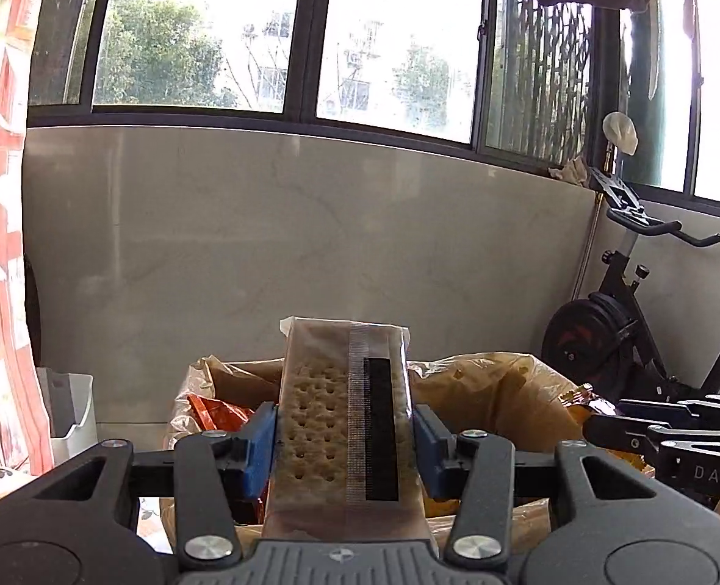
- Camera distance of pixel (113, 380)?
a: 1.93 m
b: 2.82 m
c: 0.91 m
d: 1.32 m
- d
- camera to pixel (481, 548) distance pls
a: 0.03 m
b: 0.06 m
- b
- Pixel (666, 365) closer than pixel (595, 36)?
a: Yes
b: No
- a
